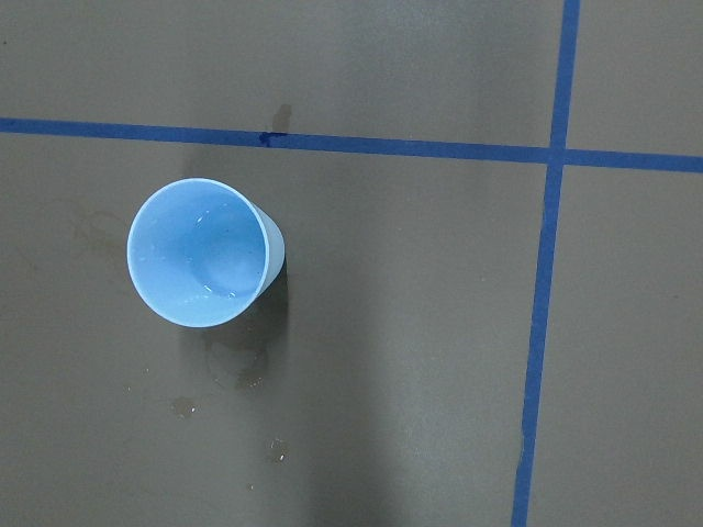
Measured from the camera, the spot at pixel <476, 227> is 332 millimetres away.
The spot at pixel <24, 149> sits 356 millimetres from the camera.
The cup @ <200, 253> appears at a camera distance of 337 millimetres.
The distance from the camera to the spot at pixel <59, 260> is 359 millimetres.
The spot at pixel <653, 80> lies at roughly 315 millimetres from the camera.
